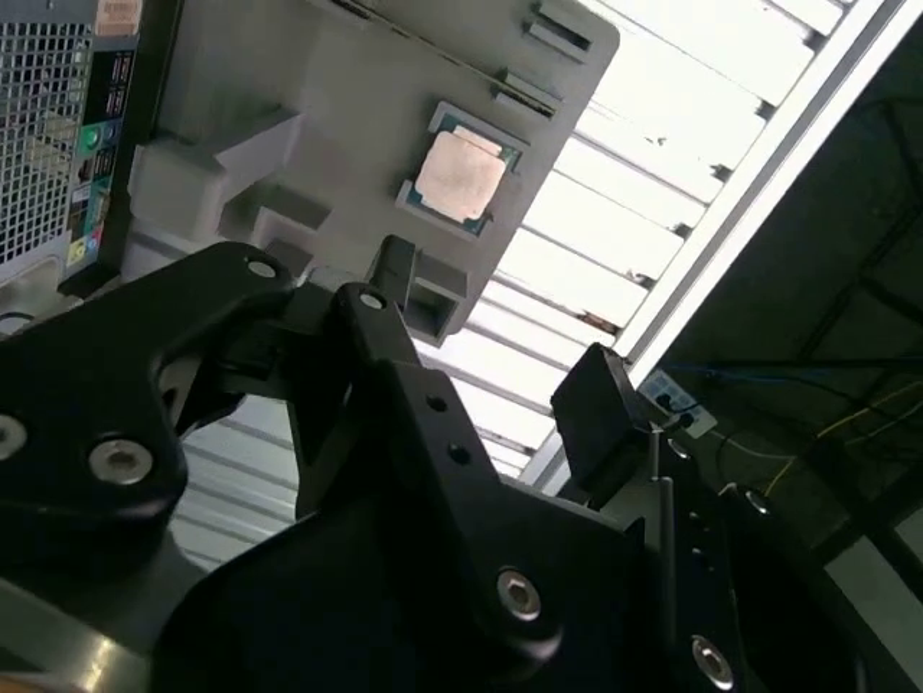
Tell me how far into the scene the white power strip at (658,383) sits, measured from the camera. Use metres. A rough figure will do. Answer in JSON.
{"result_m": 1.32}
